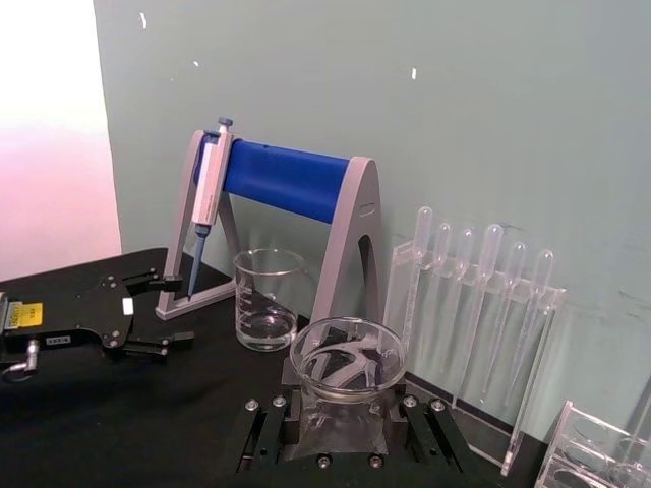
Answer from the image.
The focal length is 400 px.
the flared lip at (348, 358) depth (from camera)	16.6 cm
pixel (215, 210) depth from viewpoint	51.2 cm
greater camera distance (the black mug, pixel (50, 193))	not in this picture
pixel (592, 371) depth estimate	37.7 cm
direct distance pixel (307, 248)–the pipette at (206, 199)	16.8 cm
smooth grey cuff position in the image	not in view
